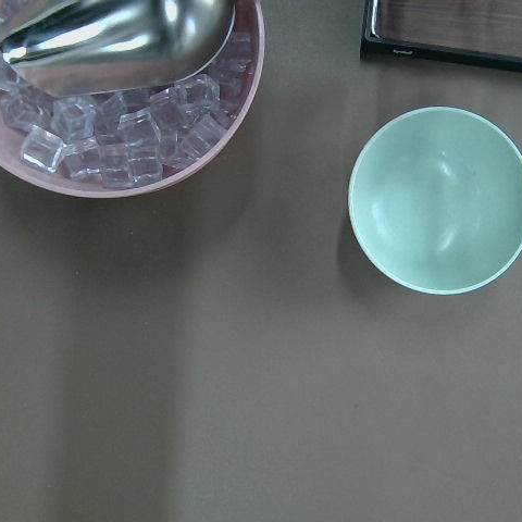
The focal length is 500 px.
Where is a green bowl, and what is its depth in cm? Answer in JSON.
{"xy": [443, 189], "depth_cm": 40.6}
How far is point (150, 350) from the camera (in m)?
0.39
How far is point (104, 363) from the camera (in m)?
0.39
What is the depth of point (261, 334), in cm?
39.9
